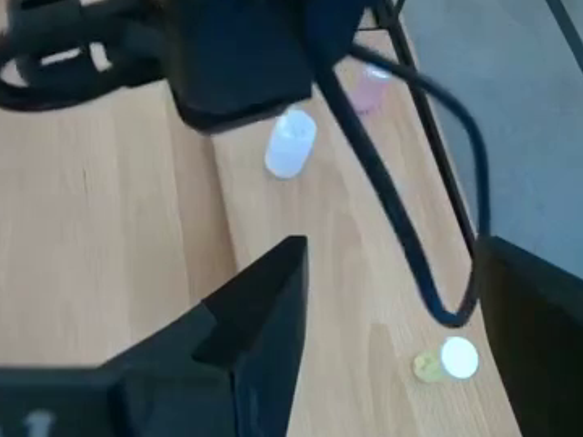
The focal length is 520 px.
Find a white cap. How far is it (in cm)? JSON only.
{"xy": [460, 360], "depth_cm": 34.7}
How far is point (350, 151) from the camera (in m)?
0.47
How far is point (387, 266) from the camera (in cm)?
43.2
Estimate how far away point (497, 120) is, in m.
1.75
